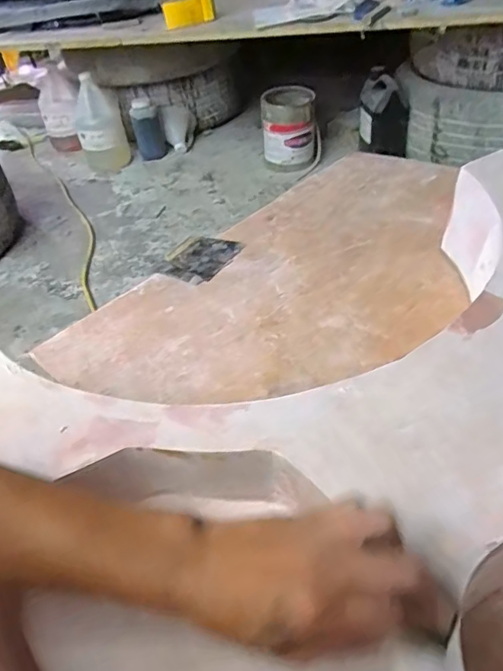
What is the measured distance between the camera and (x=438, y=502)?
0.352 m

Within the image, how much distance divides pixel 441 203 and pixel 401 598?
0.778 metres

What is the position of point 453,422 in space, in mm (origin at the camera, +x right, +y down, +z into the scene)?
(155, 67, 400)

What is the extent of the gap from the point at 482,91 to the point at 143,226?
0.995m

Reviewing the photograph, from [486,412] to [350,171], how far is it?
0.719 m

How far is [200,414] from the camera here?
424 millimetres

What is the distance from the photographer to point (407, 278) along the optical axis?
756 millimetres

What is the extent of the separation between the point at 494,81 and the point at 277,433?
1365 mm

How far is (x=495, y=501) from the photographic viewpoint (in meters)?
0.351

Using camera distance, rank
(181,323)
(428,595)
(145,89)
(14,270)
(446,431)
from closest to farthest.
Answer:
(428,595)
(446,431)
(181,323)
(14,270)
(145,89)

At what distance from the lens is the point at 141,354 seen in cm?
68.1

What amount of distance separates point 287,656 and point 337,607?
0.149 ft

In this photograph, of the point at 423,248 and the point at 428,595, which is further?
the point at 423,248

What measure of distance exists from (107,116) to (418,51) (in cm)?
98.2

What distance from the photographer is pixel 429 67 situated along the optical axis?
1.482m

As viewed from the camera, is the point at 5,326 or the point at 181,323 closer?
the point at 181,323

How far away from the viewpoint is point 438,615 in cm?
28.7

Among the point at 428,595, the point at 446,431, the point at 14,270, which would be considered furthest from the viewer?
the point at 14,270

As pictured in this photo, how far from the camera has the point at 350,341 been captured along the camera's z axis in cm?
67.1

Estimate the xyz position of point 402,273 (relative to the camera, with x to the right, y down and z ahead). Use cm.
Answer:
(22.3, -9.2, 76.7)

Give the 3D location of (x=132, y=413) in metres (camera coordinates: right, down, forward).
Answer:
(-0.099, 0.065, 0.436)

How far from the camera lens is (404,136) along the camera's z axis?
153.0 cm

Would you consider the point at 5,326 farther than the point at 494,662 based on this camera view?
Yes
